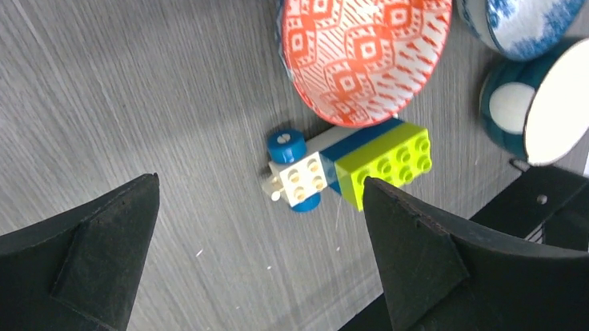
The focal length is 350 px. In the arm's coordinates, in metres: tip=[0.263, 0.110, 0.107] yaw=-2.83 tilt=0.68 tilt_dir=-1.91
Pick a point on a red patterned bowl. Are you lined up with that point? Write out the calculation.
Red patterned bowl: pixel (368, 5)
Spot straight below the gripper: (197, 124)
Error right in the image ≈ 0.119 m
Error up in the image ≈ 0.075 m
Image right, in the arm's axes = (cos(yaw), sin(yaw)) = (cos(-2.83), sin(-2.83)) = (-0.952, -0.307)
Image up, in the arm's axes = (-sin(yaw), cos(yaw)) = (0.307, -0.952)
Move = error right × image right + error up × image up = 0.119 × (-0.952, -0.307) + 0.075 × (0.307, -0.952) = (-0.090, -0.108) m
Goal = tip + move = (0.263, 0.110) + (-0.090, -0.108) = (0.173, 0.002) m
Distance to move = √((-0.090)² + (-0.108)²) = 0.141 m
Lined up (within 0.02 m)? 0.141 ≥ 0.02, so no
